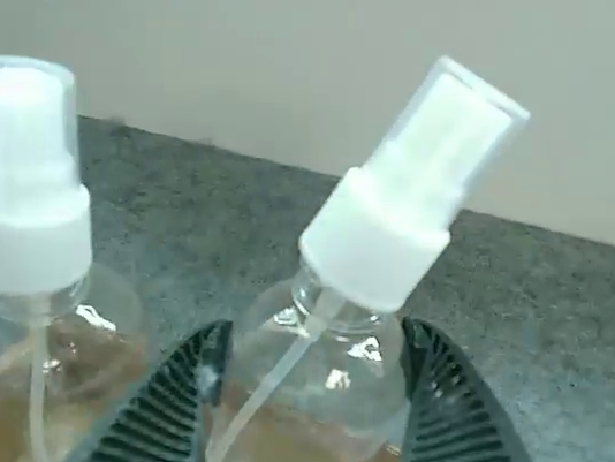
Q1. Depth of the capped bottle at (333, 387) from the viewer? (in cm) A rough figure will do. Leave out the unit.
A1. 10

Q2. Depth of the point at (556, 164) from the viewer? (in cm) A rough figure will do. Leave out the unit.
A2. 28

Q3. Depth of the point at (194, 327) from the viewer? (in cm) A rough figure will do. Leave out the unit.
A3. 23

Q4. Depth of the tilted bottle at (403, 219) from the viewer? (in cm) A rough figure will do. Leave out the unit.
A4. 8

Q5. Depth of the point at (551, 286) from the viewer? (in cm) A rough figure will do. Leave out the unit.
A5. 26

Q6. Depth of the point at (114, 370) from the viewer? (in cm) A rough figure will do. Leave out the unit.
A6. 13

